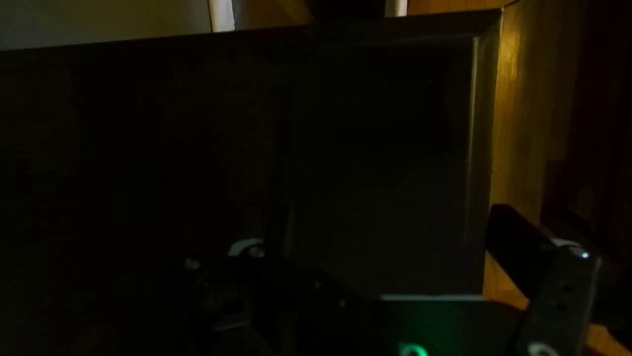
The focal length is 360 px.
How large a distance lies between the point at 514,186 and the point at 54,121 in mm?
1525

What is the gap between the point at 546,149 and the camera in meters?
1.365

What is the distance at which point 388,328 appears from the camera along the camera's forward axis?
0.247 feet

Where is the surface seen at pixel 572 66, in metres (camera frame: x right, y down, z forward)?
(0.904, -0.399, 1.288)

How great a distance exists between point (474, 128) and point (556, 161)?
1476mm

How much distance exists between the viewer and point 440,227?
0.534 feet

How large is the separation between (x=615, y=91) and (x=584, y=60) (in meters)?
0.232

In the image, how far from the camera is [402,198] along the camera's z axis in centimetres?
16.2

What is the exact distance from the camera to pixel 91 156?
0.183 m

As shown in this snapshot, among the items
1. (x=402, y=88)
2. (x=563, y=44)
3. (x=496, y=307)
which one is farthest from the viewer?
(x=563, y=44)

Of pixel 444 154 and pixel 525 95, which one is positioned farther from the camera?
pixel 525 95

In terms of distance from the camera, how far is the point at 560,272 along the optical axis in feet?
0.327

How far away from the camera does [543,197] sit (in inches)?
55.16

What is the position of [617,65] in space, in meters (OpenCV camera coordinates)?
(0.935, -0.357, 1.133)

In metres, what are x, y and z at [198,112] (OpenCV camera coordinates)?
(-0.055, -0.031, 0.167)

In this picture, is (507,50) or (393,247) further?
(507,50)

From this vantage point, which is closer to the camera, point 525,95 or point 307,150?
point 307,150

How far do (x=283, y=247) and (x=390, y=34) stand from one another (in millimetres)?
93

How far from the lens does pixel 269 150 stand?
16.6cm

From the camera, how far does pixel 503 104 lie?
4.468 ft

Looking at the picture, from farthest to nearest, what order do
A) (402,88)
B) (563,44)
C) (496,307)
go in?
(563,44)
(402,88)
(496,307)

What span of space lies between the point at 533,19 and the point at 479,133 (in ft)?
4.701

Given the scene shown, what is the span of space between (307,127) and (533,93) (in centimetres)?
144.6
